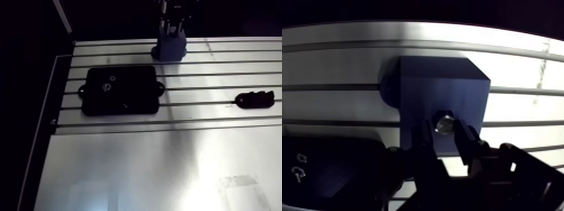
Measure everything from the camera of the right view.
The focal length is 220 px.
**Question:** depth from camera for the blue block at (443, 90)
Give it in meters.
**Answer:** 0.170 meters.

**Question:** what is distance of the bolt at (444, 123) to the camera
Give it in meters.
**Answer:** 0.175 meters.

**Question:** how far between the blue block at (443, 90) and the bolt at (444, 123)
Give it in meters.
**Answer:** 0.028 meters.

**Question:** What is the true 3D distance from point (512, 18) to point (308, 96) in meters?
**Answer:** 0.261 meters.

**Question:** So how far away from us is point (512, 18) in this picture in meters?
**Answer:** 0.220 meters.

